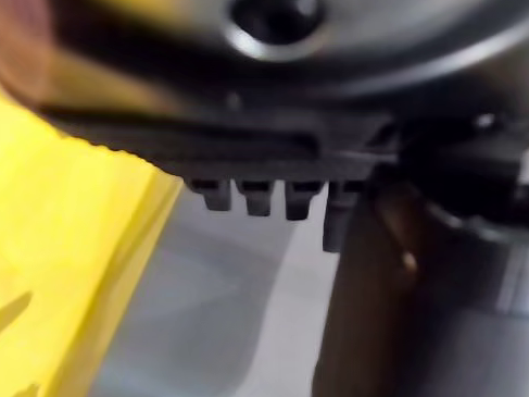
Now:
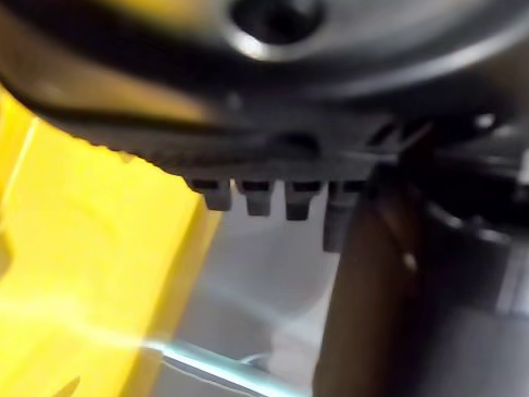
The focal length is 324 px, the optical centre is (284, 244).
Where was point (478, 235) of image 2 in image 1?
on the gripper
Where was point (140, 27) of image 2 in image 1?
on the gripper
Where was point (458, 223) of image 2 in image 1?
on the gripper
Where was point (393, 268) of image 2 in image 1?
on the gripper
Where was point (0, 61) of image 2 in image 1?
on the gripper
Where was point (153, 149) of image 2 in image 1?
on the gripper
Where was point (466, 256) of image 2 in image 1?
on the gripper
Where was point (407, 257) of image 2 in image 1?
on the gripper
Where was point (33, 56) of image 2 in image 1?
on the gripper
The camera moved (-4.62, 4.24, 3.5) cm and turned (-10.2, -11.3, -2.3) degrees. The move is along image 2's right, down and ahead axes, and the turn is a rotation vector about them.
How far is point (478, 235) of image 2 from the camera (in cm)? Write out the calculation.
Same point in image 1: it moves with the camera, so can't triangulate
Depth ≈ 4.5 cm
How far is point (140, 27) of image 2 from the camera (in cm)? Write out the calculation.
Same point in image 1: it moves with the camera, so can't triangulate
Depth ≈ 4.3 cm
